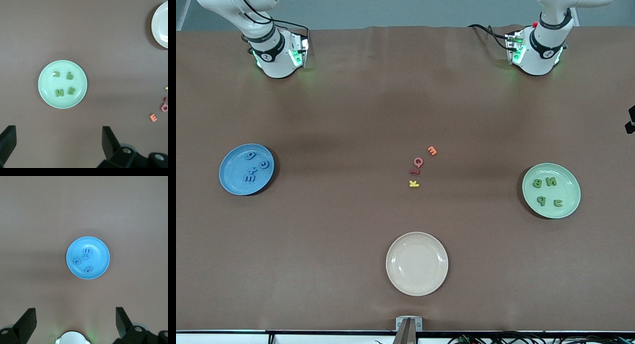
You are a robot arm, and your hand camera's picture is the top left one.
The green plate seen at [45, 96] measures 20.2 cm across.
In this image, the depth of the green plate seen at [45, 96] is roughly 60.9 cm.
